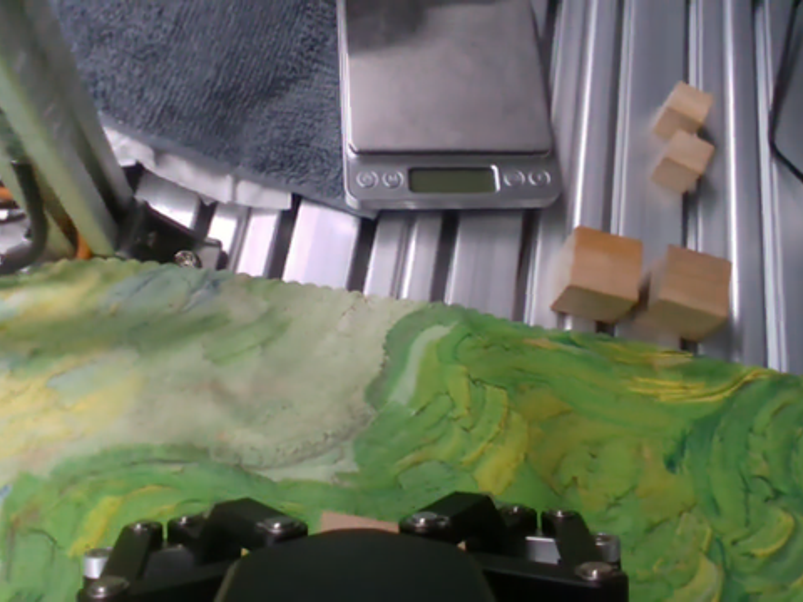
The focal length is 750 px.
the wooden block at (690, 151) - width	21 mm
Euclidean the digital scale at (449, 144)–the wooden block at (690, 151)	124 mm
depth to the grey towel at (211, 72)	373 mm
